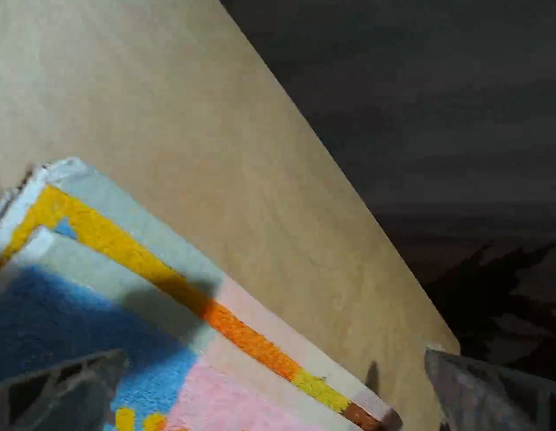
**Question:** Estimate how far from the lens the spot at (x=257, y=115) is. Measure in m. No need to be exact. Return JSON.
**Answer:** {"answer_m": 0.28}

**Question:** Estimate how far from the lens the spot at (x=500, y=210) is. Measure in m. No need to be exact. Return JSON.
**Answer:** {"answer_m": 1.07}

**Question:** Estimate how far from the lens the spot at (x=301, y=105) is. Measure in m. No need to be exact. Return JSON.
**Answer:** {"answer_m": 1.11}

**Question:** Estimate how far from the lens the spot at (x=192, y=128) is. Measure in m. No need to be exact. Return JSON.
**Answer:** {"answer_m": 0.24}

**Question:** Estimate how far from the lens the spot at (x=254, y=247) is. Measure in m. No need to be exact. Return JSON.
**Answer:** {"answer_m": 0.28}

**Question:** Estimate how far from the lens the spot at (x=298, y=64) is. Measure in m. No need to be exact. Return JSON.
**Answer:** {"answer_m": 1.00}

